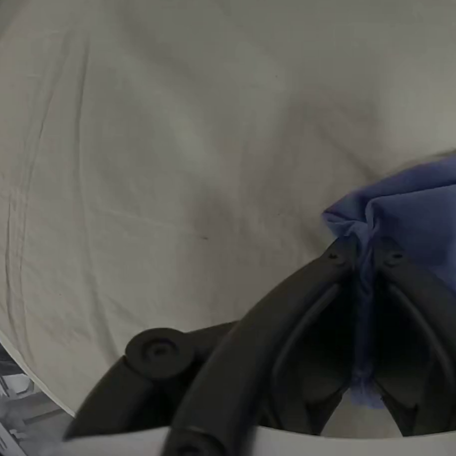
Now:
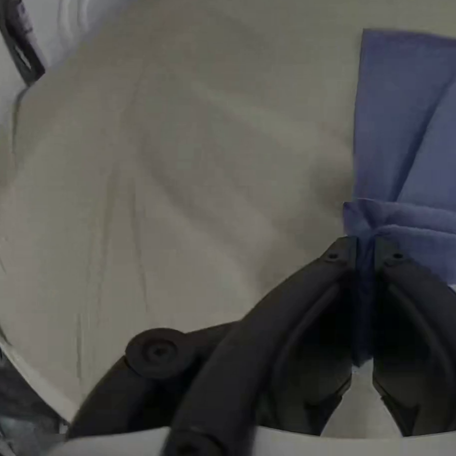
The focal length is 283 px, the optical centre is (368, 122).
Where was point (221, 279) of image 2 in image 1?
[178, 142]
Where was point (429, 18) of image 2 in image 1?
out of view
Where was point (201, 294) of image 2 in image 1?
[145, 168]
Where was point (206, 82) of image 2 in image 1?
out of view
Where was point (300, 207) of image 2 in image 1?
[316, 35]
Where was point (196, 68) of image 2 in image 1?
out of view
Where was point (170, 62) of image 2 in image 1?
out of view
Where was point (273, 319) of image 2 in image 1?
on the gripper
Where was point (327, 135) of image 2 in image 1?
out of view
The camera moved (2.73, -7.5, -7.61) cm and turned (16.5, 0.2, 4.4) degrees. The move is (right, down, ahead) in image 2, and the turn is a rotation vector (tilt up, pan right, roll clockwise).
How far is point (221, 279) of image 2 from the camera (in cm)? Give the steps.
Same point in image 1: (178, 142)
Lens distortion: too large to triangulate
Estimated depth ≈ 18.1 cm
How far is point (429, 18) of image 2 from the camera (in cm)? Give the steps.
Same point in image 1: out of view, so can't triangulate
Estimated depth ≈ 54.1 cm
